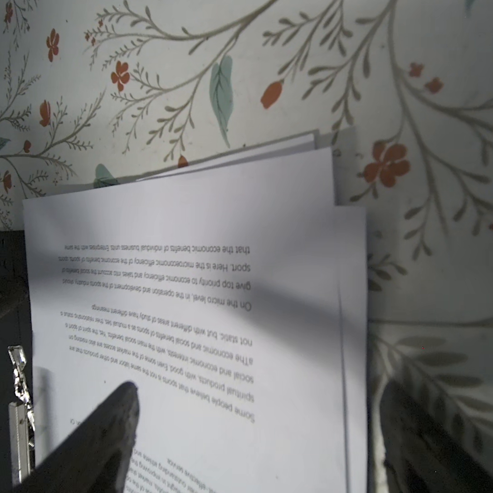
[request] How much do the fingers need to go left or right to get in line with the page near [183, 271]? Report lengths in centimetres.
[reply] The off-center distance of the page near [183, 271] from the gripper centerline is 3.3 centimetres to the left.
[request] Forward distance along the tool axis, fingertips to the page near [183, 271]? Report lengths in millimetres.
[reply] Along where the gripper points, the separation between its tips and the page near [183, 271] is 54 millimetres.
